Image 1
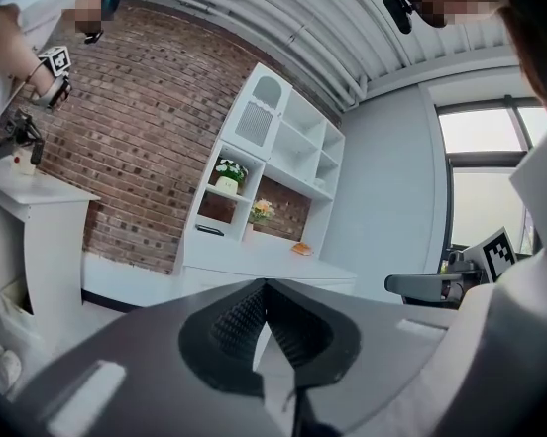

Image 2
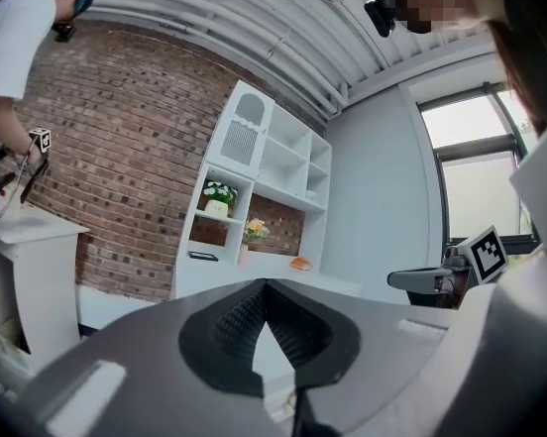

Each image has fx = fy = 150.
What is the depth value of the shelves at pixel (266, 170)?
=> 46.2in
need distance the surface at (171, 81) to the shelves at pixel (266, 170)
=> 42.4in
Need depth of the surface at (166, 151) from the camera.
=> 31.3in
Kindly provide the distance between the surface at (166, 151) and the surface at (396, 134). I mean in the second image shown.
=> 78.6in
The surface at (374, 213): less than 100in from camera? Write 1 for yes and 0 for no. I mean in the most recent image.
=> 1
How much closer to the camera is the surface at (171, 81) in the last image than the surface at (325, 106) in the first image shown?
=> 32.2in
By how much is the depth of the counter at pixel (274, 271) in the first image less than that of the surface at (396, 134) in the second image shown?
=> 22.2in
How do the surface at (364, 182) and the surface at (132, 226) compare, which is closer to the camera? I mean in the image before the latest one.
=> the surface at (132, 226)
